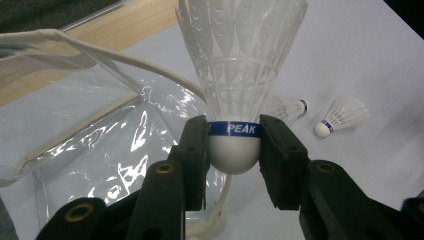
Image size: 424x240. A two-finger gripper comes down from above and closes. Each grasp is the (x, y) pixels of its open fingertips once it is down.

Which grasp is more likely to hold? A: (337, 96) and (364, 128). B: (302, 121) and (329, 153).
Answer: A

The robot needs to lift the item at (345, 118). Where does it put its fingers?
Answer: [[331, 100], [363, 130]]

